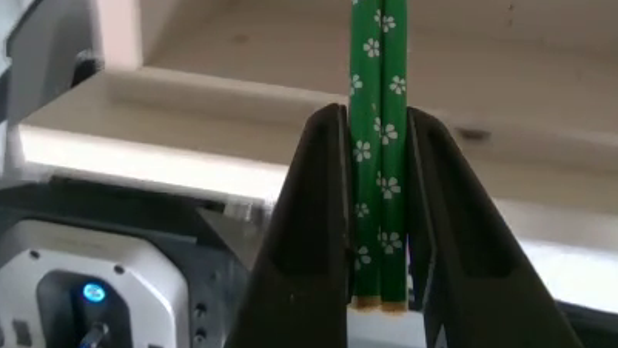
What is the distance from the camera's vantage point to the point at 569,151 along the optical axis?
0.205 metres

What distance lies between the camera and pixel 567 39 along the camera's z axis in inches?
12.48

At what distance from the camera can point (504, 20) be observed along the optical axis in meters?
0.318

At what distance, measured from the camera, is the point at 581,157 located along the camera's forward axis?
0.672ft

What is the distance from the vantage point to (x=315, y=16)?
1.080ft

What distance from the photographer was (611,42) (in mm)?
312

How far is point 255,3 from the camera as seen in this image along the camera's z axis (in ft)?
1.106

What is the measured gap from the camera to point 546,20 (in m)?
0.313
